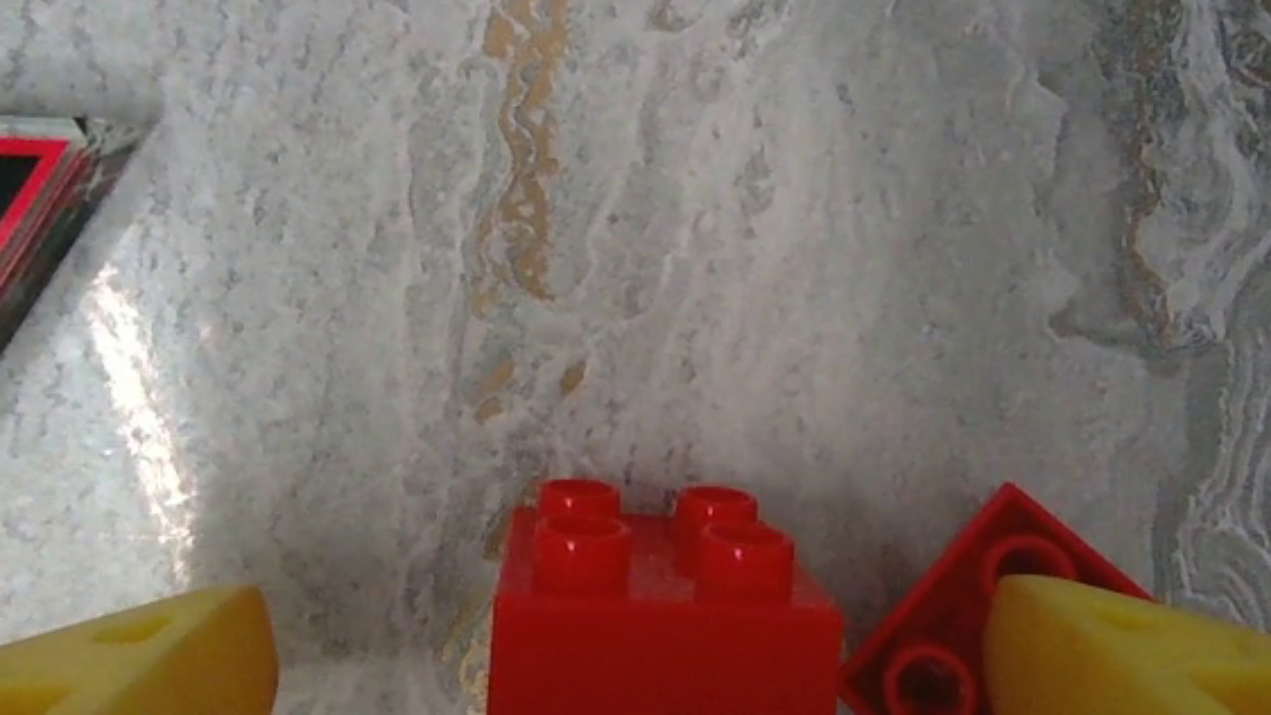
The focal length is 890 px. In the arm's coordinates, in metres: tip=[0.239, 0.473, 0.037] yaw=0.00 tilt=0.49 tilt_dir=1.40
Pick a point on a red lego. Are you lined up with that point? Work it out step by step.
Red lego: at (668, 657)
Where the gripper would land: (632, 625)
Error right in the image ≈ 0.002 m
Error up in the image ≈ 0.002 m
Image right, in the arm's axes = (cos(yaw), sin(yaw)) = (cos(0.00), sin(0.00)) = (1.000, 0.000)
Image up, in the arm's axes = (-sin(yaw), cos(yaw)) = (0.000, 1.000)
Move = error right * image right + error up * image up = 0.002 * (1.000, 0.000) + 0.002 * (0.000, 1.000) = (0.002, 0.002) m
Target = tip + move = (0.239, 0.473) + (0.002, 0.002) = (0.241, 0.475) m
Distance to move = sqrt(0.002^2 + 0.002^2) = 0.003 m
Lined up (within 0.02 m)? 0.003 < 0.02, so yes
